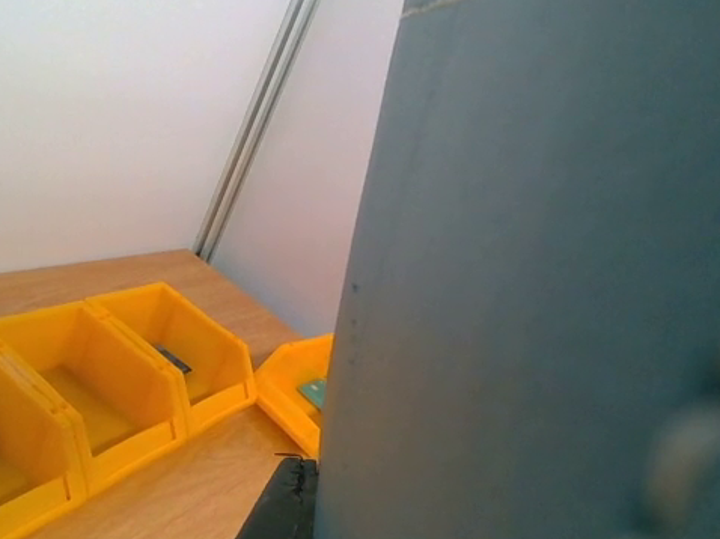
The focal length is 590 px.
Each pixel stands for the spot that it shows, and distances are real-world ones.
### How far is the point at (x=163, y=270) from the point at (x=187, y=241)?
112 millimetres

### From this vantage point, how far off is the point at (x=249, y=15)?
816 millimetres

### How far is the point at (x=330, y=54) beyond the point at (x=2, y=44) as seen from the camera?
323 millimetres

